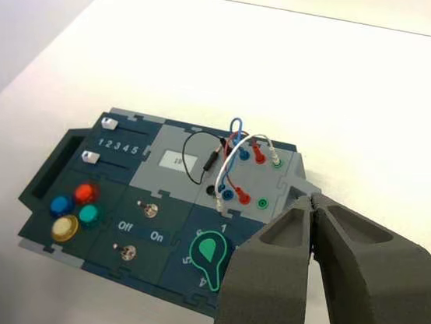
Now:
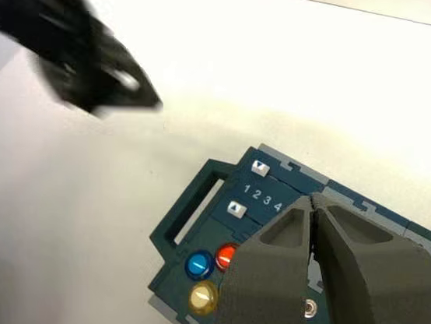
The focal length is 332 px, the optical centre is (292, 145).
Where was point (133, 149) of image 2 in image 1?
hidden
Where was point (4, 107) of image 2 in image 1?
[17, 116]
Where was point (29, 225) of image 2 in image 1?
hidden
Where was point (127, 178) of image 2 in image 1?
hidden
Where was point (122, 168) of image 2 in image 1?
hidden
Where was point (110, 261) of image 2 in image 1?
hidden
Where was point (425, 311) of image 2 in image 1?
on the gripper
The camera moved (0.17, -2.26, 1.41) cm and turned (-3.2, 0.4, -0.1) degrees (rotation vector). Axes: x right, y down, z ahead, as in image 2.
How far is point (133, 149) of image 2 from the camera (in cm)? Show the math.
Match in image 1: hidden, so can't triangulate
Depth by eye ≈ 54.2 cm
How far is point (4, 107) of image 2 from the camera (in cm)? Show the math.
Match in image 1: (17, 116)
Lens distortion: small
With the camera's turn undone = (17, 116) rotated by (3.2, -0.4, 0.1) degrees = (11, 96)
Shift in y = 96 - 107 = -11 px
Pixels from centre = 96 - 145 = -49 px
Depth = (focal length · move down - pixels from centre · move ahead) / shift = (332 · (-2.26) - (-49) · 1.41) / (-11) = (-750.32 - (-69.09)) / (-11) = -681.23 / (-11) = 61.9 cm
